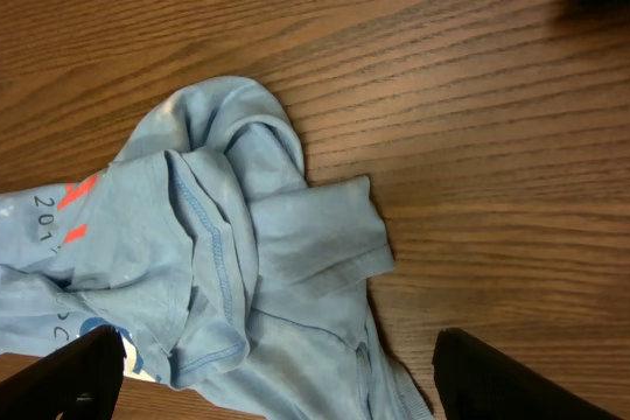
- I need the approach-axis distance from the fingertips to the fabric at pixel column 189, row 250. A rough figure will do. Tell me briefly.
- 131mm from the fingertips.
- For alignment with the fabric at pixel column 189, row 250, would you move the gripper left or right? Tell me briefly.
- The answer is left.
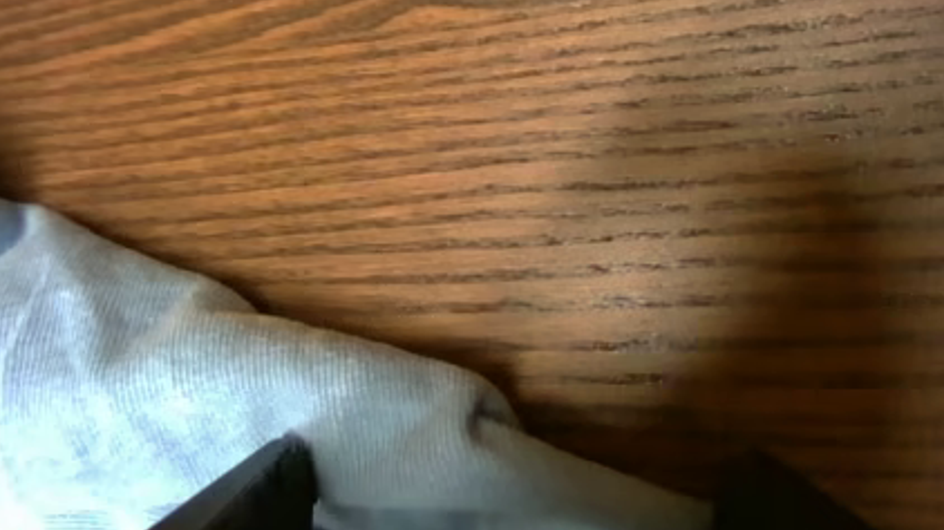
- I need the approach-axis distance from the fingertips to the fabric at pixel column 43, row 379. A rough figure will do. Tell me briefly.
- 17mm from the fingertips.
- For alignment with the fabric, would you move the gripper left or right? Tell me briefly.
- The answer is left.
